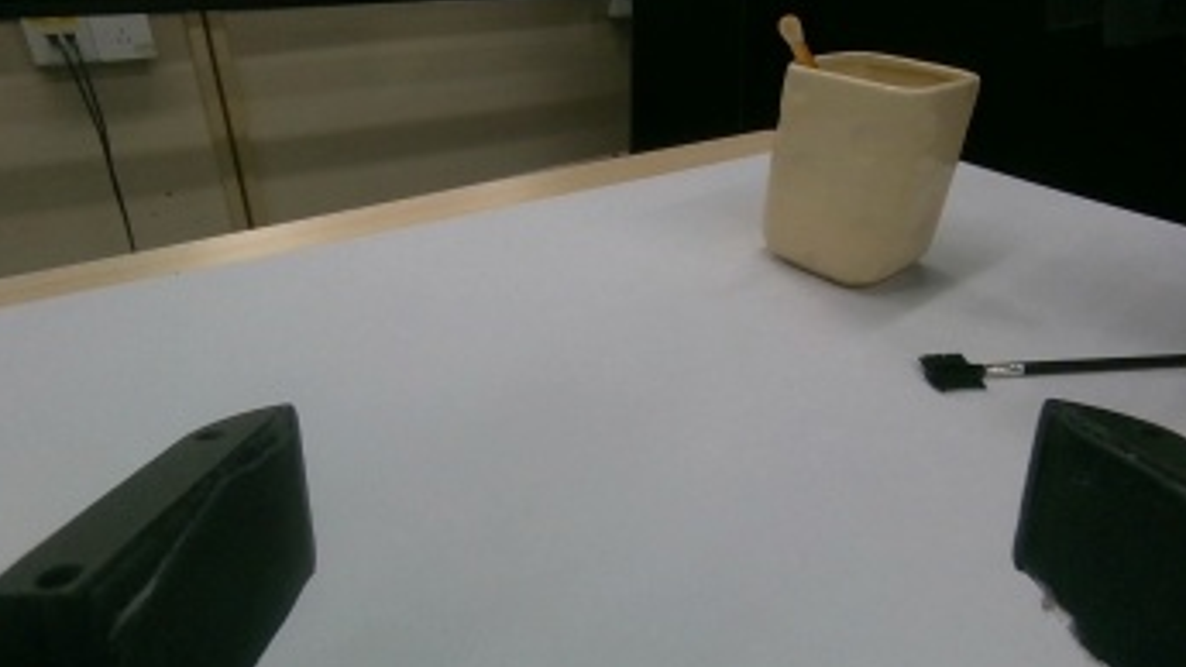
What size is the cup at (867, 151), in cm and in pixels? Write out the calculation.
Actual span ≈ 13.7 cm
Edges: (841, 283), (886, 57)
Apparent span = √((886 - 841)² + (283 - 57)²) = 230 px
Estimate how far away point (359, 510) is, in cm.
26.3
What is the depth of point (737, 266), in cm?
44.3
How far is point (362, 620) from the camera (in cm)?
22.4
